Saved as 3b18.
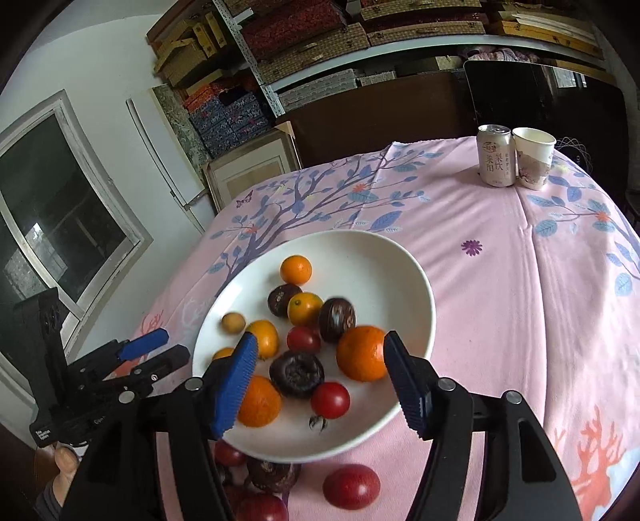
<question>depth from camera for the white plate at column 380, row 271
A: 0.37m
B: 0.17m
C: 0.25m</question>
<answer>C: 0.25m</answer>
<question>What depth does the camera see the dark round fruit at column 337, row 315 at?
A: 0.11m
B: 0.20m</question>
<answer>B: 0.20m</answer>
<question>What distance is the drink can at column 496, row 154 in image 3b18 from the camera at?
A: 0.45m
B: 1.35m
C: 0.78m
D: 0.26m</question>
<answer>D: 0.26m</answer>
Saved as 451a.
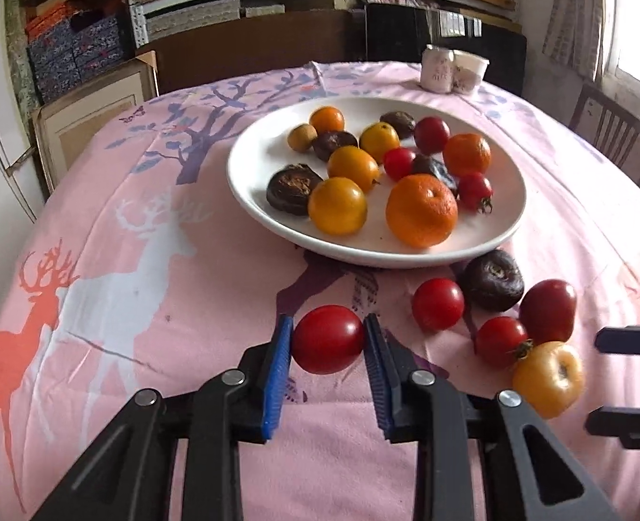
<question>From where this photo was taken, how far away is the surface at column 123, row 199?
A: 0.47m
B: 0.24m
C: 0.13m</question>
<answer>B: 0.24m</answer>
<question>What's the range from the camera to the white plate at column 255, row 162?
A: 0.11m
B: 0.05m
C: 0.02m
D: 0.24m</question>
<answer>D: 0.24m</answer>
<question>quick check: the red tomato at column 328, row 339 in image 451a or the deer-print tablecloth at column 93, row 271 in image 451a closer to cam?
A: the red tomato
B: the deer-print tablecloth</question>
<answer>A: the red tomato</answer>
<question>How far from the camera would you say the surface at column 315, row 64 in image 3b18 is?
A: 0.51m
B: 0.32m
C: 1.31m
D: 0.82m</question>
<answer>D: 0.82m</answer>
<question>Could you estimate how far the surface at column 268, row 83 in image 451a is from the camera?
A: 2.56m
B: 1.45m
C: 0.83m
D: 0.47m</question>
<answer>D: 0.47m</answer>
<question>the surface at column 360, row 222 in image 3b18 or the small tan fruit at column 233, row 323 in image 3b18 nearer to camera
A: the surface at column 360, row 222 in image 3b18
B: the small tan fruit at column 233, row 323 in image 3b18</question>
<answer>B: the small tan fruit at column 233, row 323 in image 3b18</answer>
